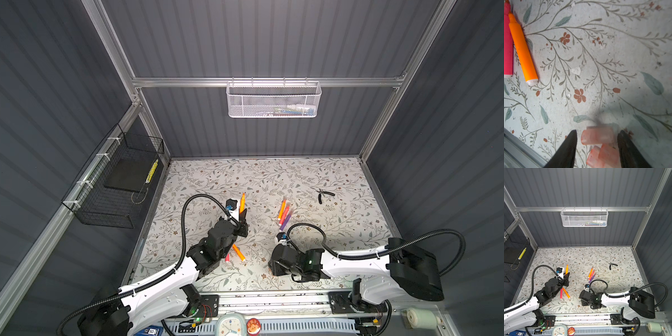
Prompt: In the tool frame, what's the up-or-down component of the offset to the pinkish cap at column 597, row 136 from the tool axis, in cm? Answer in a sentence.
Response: Shift 1.0 centimeters down to line up.

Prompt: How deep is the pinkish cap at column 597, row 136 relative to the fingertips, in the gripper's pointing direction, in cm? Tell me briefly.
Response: Estimated 0.6 centimeters.

